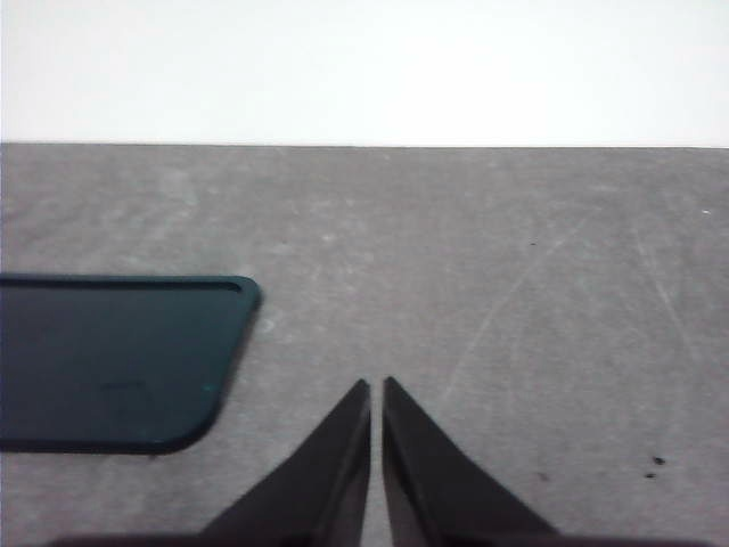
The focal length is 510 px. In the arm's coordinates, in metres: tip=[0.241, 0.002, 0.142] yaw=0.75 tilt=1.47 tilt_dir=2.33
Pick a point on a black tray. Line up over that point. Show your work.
Black tray: at (107, 358)
Where the gripper would land: below the image
Gap right in the image ≈ -0.172 m
Gap up in the image ≈ 0.166 m
Image right, in the arm's axes = (cos(yaw), sin(yaw)) = (cos(0.75), sin(0.75)) = (0.732, 0.682)
Image up, in the arm's axes = (-sin(yaw), cos(yaw)) = (-0.682, 0.732)
Move = gap right × image right + gap up × image up = -0.172 × (0.732, 0.682) + 0.166 × (-0.682, 0.732) = (-0.239, 0.004) m
New position = tip + move = (0.241, 0.002) + (-0.239, 0.004) = (0.002, 0.006) m
Length of the move = √((-0.239)² + 0.004²) = 0.239 m
Lined up before moving (within 0.02 m)? 0.239 ≥ 0.02, so no
